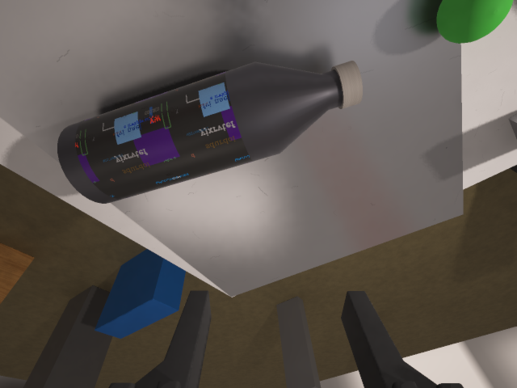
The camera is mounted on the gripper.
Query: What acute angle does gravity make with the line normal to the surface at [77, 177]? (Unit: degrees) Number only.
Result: 14
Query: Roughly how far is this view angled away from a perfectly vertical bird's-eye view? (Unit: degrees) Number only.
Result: 40
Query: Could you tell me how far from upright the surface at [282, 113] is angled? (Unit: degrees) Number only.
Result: 61
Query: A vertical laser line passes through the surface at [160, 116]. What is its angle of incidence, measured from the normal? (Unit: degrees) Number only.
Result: 51
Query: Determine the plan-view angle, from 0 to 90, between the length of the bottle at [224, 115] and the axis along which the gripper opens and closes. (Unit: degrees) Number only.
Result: 17
